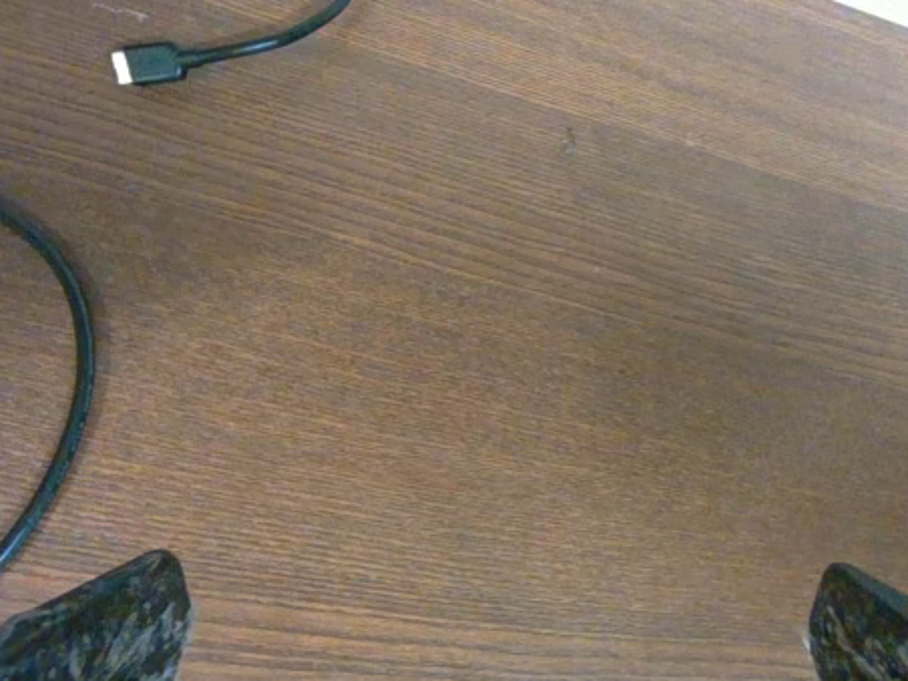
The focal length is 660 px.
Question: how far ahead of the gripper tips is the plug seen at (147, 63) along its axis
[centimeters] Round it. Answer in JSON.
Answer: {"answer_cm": 23}

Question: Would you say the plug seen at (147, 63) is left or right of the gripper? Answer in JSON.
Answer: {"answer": "left"}

